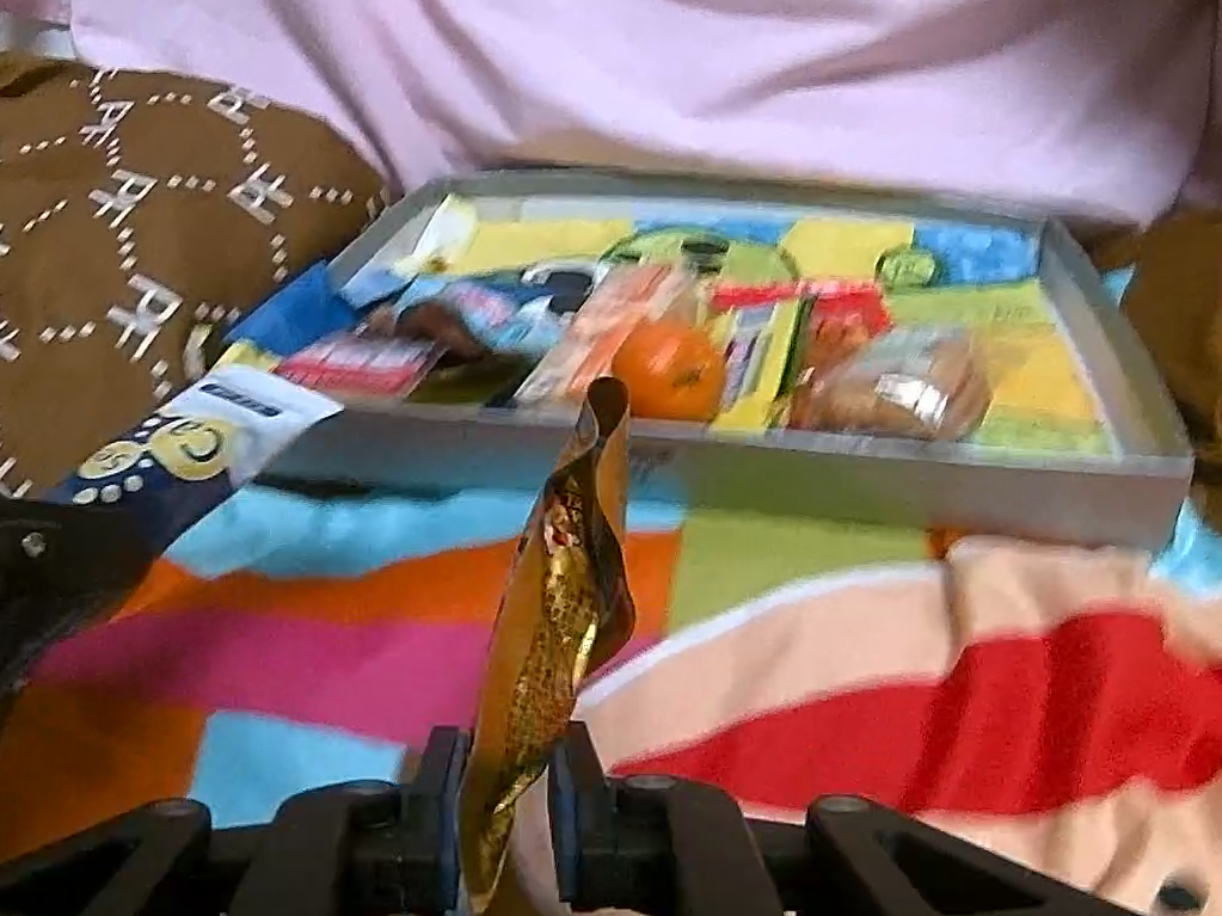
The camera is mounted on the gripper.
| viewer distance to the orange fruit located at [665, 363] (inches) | 10.1 |
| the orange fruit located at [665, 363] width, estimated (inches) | 1.3 |
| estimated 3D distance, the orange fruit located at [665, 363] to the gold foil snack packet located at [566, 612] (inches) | 6.0 |
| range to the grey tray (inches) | 9.0 |
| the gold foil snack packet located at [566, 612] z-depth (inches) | 4.9 |
